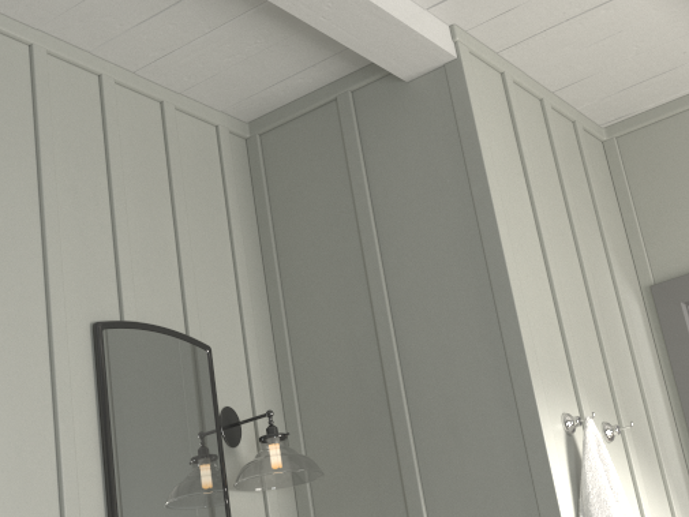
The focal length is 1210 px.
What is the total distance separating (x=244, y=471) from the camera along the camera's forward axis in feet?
9.87

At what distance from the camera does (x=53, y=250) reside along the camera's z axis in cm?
283

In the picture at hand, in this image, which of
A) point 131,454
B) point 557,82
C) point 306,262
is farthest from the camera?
point 557,82

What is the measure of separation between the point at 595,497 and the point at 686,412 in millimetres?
949

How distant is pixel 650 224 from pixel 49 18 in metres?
2.08

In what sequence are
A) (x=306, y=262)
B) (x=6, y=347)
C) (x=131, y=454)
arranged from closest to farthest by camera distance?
(x=6, y=347)
(x=131, y=454)
(x=306, y=262)

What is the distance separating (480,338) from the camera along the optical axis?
312cm

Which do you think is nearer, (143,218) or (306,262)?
(143,218)

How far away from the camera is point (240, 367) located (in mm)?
3316

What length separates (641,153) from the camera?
4076mm

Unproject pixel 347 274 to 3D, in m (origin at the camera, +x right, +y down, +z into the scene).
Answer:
(0.01, 0.05, 3.40)

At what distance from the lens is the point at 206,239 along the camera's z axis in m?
3.37

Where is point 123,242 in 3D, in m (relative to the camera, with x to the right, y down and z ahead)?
(-0.56, -0.04, 3.05)

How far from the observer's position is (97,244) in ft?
9.80

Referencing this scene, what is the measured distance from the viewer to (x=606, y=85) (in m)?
3.85

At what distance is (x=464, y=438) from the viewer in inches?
122

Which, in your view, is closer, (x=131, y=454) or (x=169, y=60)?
(x=131, y=454)

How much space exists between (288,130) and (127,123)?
0.57 m

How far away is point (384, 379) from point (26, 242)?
1.04m

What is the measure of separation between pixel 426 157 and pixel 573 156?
736 millimetres

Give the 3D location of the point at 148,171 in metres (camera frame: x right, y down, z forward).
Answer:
(-0.53, -0.24, 3.25)

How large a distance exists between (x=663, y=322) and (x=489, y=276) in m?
1.00

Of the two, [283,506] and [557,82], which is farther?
[557,82]
